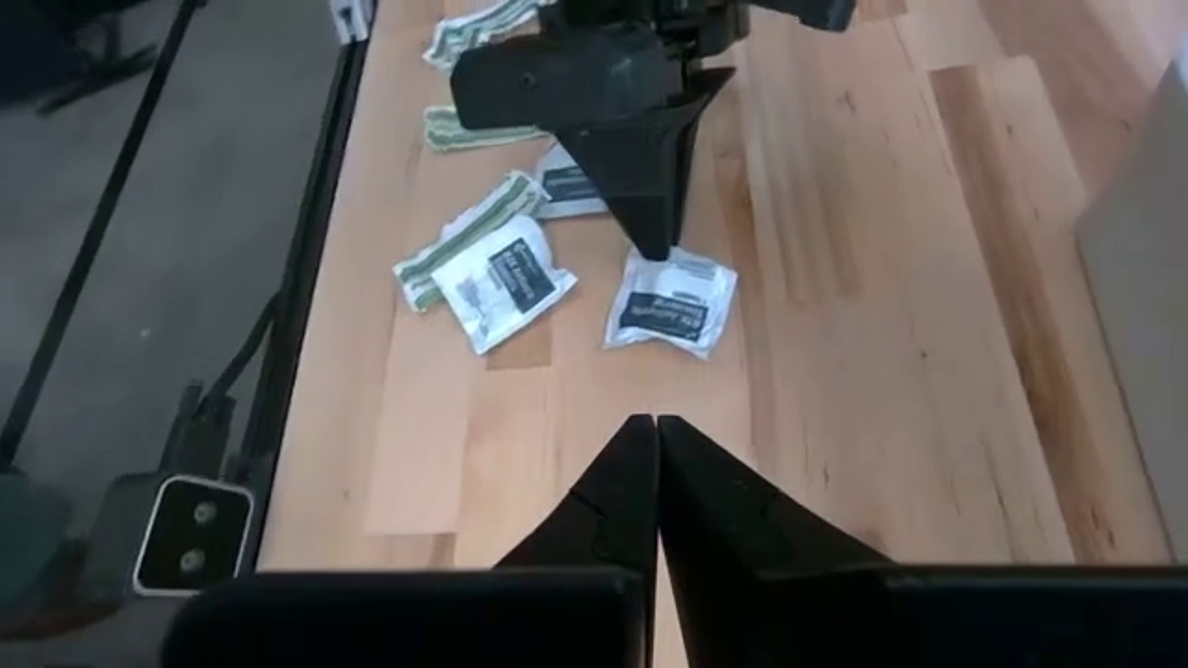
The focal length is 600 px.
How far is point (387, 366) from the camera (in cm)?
28.6
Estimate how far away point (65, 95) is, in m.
2.002
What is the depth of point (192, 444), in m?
0.249
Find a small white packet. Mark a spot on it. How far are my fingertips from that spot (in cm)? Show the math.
Where the fingertips would meet: at (664, 437), depth ≈ 10.9 cm
Small white packet: at (674, 295), depth ≈ 26.4 cm
Ahead = object depth - fingertip depth = 26.4 - 10.9 = 15.5 cm
Right of the fingertips ≈ 2.0 cm
Down from the fingertips ≈ -3.5 cm
Straight-line distance = sqrt(ahead^2 + right^2 + down^2) = sqrt(15.5^2 + 2.0^2 + (-3.5)^2) = 16.0 cm
